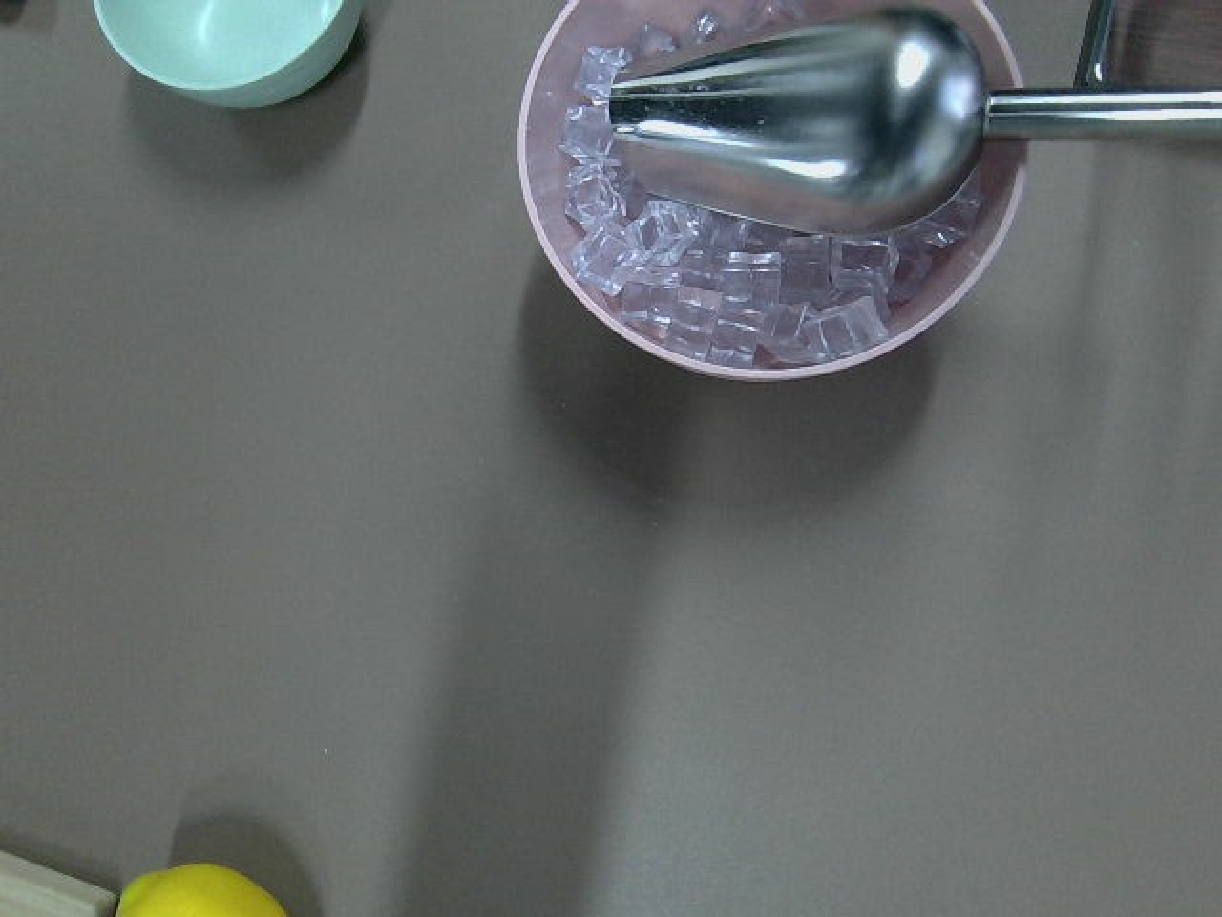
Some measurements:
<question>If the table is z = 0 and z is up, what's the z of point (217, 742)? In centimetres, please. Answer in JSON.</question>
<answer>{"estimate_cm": 0.0}</answer>
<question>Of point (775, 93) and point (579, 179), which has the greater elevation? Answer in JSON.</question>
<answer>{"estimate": "point (775, 93)"}</answer>
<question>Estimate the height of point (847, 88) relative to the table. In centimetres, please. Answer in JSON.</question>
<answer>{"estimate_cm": 10.9}</answer>
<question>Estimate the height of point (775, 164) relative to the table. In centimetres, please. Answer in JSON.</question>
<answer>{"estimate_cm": 9.4}</answer>
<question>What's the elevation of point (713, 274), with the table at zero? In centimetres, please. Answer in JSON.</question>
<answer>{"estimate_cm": 5.4}</answer>
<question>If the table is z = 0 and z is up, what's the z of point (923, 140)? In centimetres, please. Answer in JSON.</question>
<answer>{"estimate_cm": 10.8}</answer>
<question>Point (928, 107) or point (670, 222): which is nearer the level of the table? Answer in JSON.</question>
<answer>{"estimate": "point (670, 222)"}</answer>
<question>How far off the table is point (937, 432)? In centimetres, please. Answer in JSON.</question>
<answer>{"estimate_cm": 0.0}</answer>
